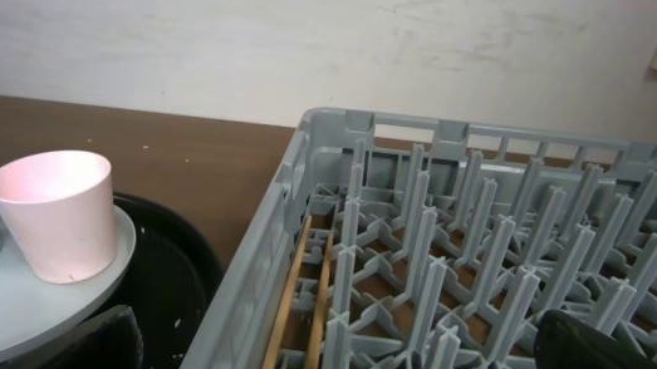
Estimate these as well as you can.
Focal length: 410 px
From the lens, the surface at (194, 368) is about 6.3 in away.
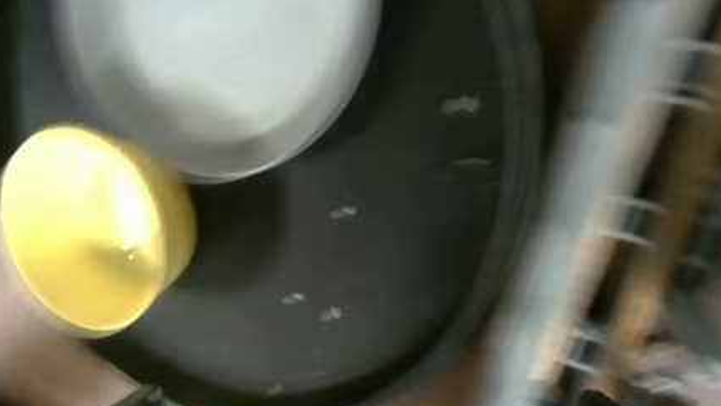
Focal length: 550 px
From the lens, the surface at (307, 229) is about 12.3 in away.
